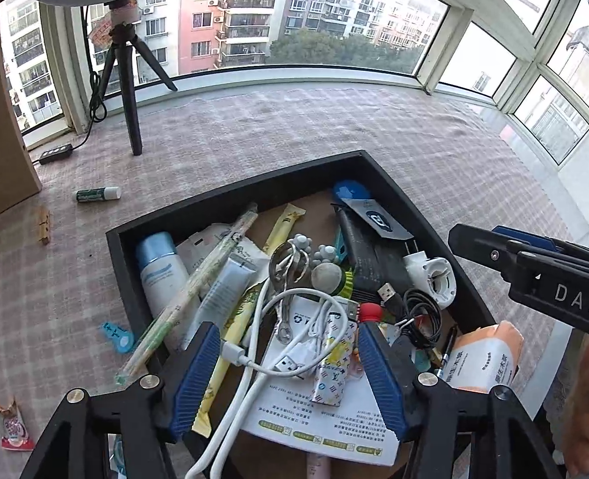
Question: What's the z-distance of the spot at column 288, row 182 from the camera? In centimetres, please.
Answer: The z-distance from the camera to the spot at column 288, row 182 is 30.2 centimetres.

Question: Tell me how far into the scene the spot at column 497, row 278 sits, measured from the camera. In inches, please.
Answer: The camera sees the spot at column 497, row 278 at a depth of 13.5 inches.

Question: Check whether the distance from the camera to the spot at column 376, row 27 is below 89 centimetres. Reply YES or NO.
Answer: YES.

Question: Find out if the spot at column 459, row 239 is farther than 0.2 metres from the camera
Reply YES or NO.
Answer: NO.

